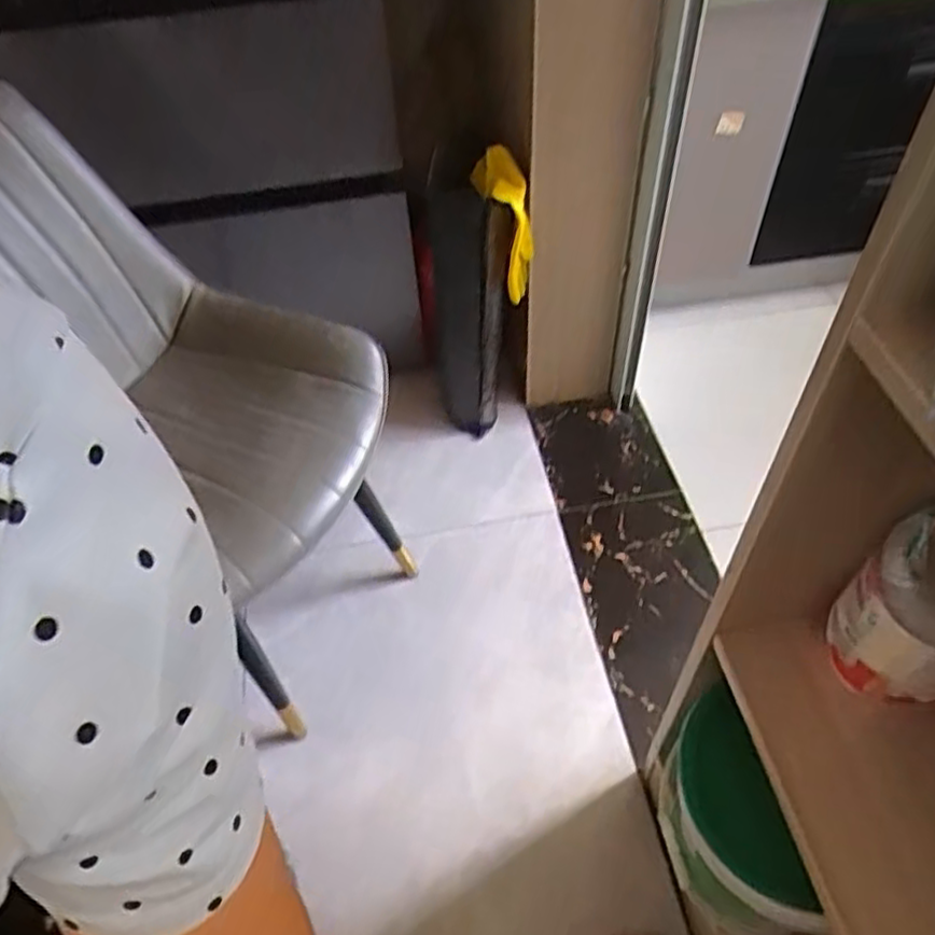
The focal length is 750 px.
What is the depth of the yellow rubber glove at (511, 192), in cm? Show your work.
Opposite edges: (481, 156), (526, 293)
Actual span ≈ 25.5 cm
Span in pixels = √((526 − 481)² + (293 − 156)²) = 144 px
Distance from the camera = focal length × actual span ÷ span in pixels = 750 × 25.5 ÷ 144 = 132.8 cm
